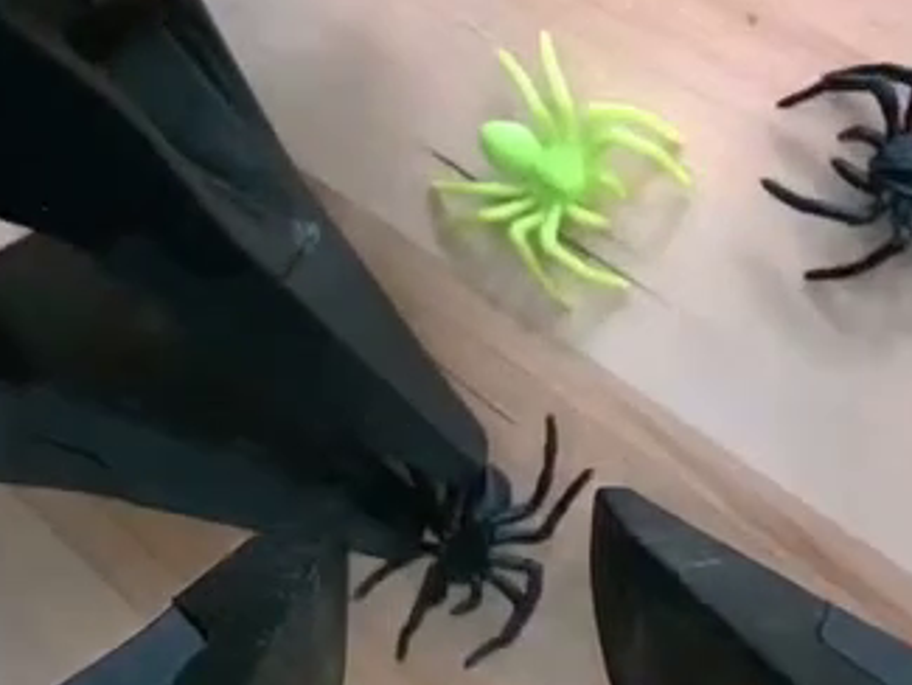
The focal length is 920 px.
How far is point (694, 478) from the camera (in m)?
0.109
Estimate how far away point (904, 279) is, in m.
0.099
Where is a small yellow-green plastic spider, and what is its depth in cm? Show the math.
Location: (557, 181)
Endpoints: (511, 237), (609, 104)
Apparent span = √((609 − 511)² + (237 − 104)²) = 165 px
Real span ≈ 2.0 cm
Depth = focal length × real span ÷ apparent span = 920 × 2.0 ÷ 165 = 11.2 cm
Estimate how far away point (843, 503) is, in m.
0.101
